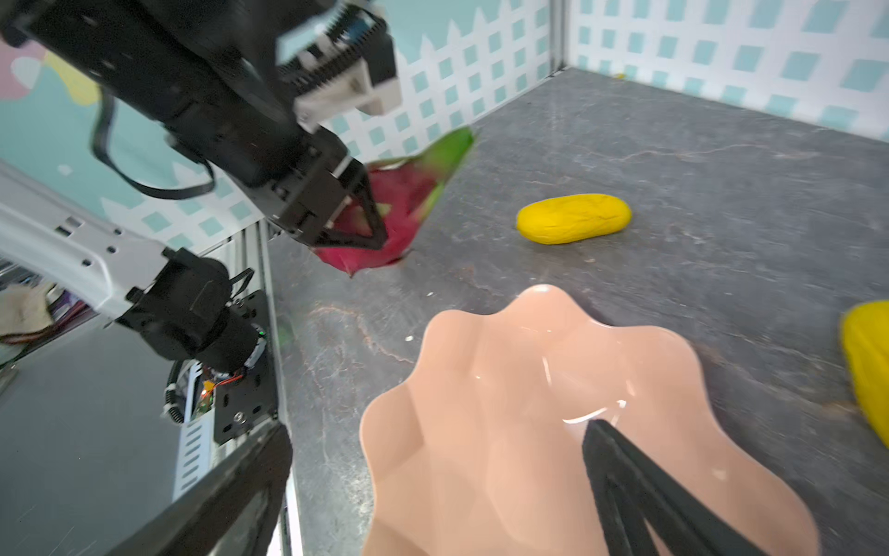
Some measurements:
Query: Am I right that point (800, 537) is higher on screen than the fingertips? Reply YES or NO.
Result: NO.
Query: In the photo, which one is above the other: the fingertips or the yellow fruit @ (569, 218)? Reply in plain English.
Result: In the photo, the yellow fruit @ (569, 218) is above the fingertips.
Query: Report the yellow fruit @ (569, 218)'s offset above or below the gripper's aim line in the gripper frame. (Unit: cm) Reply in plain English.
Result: For the arm to point straight at the yellow fruit @ (569, 218), its up/down shift in the gripper's own frame is 2.7 centimetres down.
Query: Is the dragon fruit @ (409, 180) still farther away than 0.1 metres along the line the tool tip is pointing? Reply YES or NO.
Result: YES
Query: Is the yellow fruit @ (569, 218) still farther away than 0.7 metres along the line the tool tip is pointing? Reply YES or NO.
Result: NO
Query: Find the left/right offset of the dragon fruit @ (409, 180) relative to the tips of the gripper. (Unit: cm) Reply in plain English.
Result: The side-to-side move that centers the gripper on the dragon fruit @ (409, 180) is 2.2 centimetres to the left.
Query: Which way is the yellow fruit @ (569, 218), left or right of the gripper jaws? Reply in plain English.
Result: In this image, the yellow fruit @ (569, 218) sits on the gripper's right.
